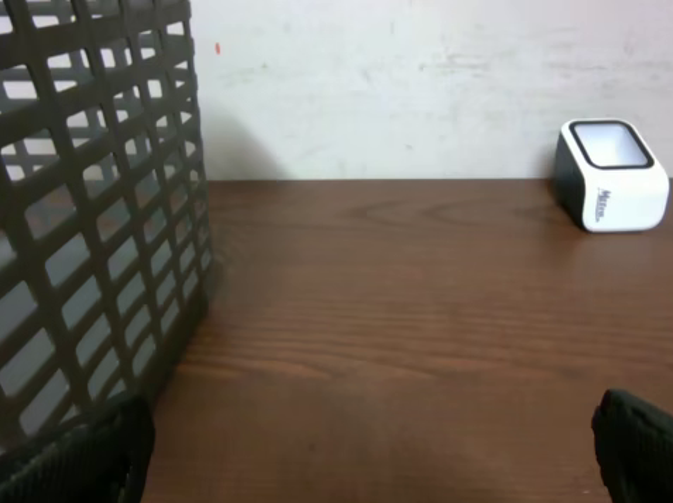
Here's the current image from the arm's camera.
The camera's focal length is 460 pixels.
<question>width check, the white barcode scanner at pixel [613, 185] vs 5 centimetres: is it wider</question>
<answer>Yep</answer>
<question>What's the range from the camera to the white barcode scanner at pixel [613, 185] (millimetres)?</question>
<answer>About 457 millimetres.</answer>
